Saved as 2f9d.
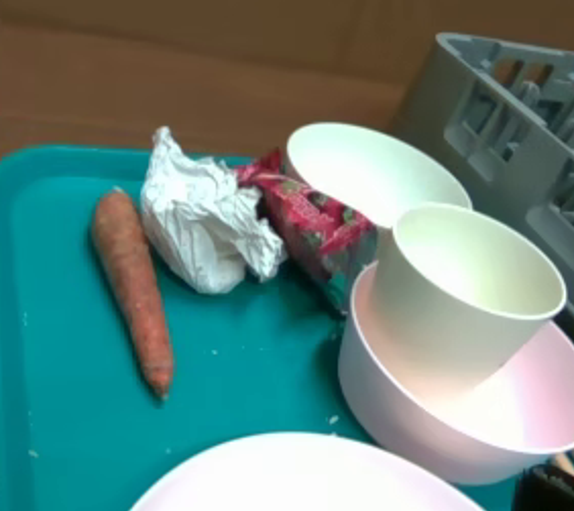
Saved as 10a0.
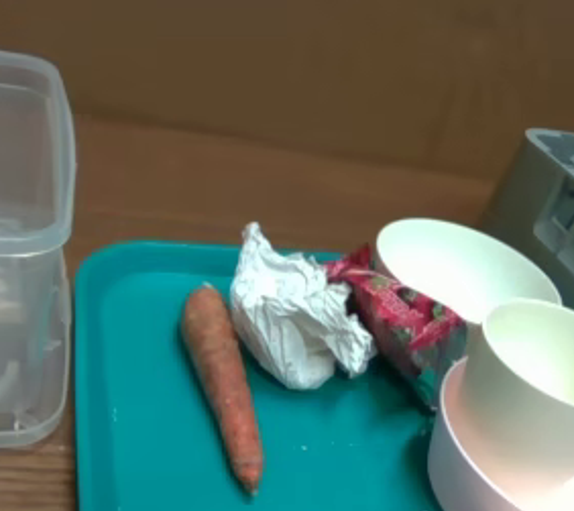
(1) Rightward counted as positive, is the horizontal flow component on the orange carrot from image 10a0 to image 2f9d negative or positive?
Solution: negative
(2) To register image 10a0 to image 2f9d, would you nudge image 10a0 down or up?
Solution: up
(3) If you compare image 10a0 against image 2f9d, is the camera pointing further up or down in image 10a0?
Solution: up
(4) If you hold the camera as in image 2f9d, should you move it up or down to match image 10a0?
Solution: up
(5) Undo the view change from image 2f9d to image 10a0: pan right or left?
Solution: right
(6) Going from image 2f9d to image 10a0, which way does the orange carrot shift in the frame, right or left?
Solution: right
